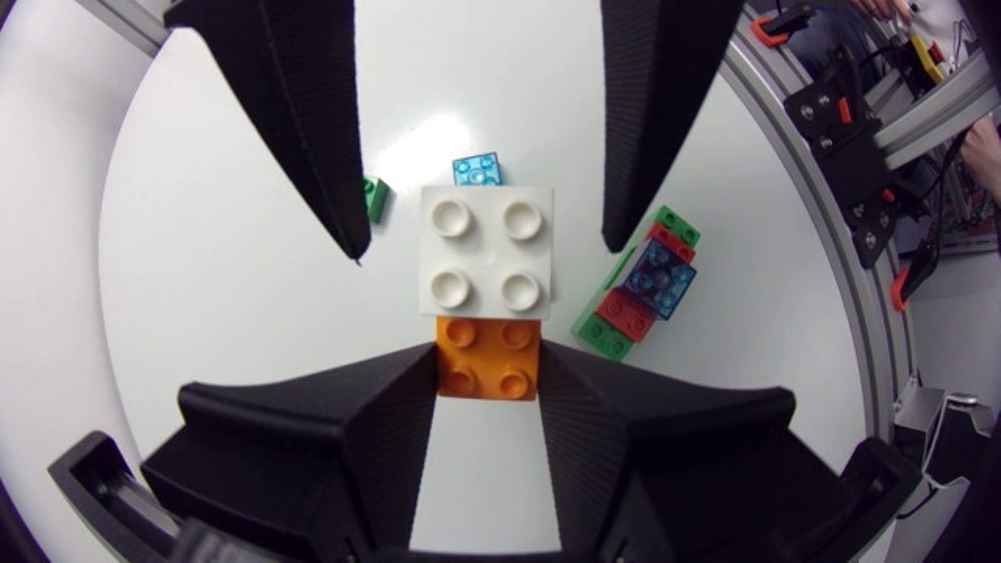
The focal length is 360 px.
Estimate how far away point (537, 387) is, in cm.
10.0
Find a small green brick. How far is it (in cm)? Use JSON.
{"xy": [377, 188], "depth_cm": 24.5}
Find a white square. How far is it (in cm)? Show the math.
Pixel: (485, 279)
Edges: (421, 250), (551, 253)
Span in pixels = √((551 - 421)² + (253 - 250)²) = 130 px
Actual span ≈ 3.0 cm
Depth = focal length × actual span / span in pixels = 360 × 3.0 / 130 = 8.3 cm
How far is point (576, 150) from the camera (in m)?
0.246
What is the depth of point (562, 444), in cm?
6.9
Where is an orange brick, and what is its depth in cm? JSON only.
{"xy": [488, 346], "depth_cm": 10.0}
